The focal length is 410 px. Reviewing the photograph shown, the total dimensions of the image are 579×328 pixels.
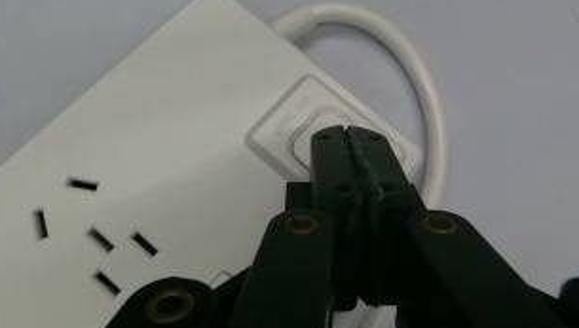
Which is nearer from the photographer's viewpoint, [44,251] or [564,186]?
[44,251]

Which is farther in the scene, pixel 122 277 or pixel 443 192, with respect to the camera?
pixel 443 192

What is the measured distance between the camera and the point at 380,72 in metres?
0.15

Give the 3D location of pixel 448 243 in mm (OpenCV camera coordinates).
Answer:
(27, 14, 69)

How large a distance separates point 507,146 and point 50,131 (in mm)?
147

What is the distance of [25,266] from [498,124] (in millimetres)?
153

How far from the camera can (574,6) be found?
6.32 inches

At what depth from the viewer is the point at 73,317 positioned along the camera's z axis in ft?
0.34

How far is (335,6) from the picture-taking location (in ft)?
0.48

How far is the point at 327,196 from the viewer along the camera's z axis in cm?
8.2

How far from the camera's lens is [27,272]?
0.11 meters

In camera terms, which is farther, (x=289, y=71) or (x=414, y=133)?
(x=414, y=133)

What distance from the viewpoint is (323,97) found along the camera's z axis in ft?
0.39

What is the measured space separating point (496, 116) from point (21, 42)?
0.17 m

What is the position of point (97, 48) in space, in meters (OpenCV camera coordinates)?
(-0.067, -0.041, 0.149)

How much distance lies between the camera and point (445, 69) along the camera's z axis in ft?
0.49

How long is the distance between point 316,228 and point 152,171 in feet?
0.19
